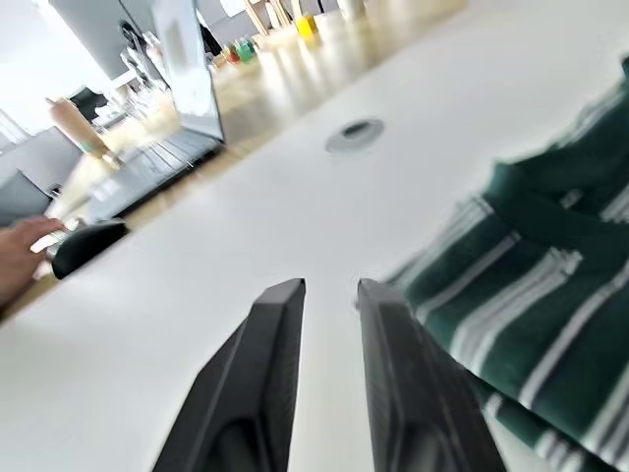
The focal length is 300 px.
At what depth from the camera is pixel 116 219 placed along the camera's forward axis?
0.39 meters

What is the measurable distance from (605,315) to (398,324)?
9.2 cm

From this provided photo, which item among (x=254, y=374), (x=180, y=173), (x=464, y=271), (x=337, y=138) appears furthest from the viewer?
(x=180, y=173)

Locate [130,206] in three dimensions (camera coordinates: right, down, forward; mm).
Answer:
(-275, -72, 428)

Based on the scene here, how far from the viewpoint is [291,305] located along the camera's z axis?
79 mm

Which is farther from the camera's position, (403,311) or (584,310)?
(584,310)

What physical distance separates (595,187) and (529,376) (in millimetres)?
111

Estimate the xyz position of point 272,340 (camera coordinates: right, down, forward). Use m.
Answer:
(-0.011, 0.019, 0.066)

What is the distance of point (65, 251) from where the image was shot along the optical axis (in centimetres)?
35.4

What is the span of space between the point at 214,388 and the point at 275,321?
1.9 cm

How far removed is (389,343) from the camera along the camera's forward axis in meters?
0.07

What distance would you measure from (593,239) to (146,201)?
475 millimetres

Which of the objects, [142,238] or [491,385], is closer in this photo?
[491,385]

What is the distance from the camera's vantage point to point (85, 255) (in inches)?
14.20

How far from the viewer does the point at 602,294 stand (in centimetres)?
11.3

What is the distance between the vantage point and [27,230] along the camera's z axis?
411 millimetres

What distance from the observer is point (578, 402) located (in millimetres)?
95

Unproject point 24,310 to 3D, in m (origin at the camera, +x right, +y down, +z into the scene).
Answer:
(-0.335, 0.060, 0.332)

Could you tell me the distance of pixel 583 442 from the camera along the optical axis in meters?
0.09

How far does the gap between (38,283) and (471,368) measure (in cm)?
48.8

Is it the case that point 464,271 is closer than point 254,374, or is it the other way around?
point 254,374

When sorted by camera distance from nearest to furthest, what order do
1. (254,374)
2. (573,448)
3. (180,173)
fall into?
(254,374), (573,448), (180,173)

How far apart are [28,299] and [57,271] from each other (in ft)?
0.16
